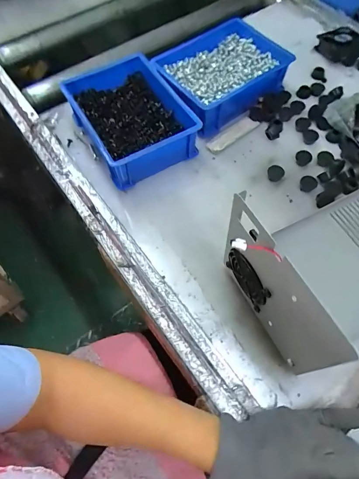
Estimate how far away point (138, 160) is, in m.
0.481
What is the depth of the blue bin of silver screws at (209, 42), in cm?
56.0
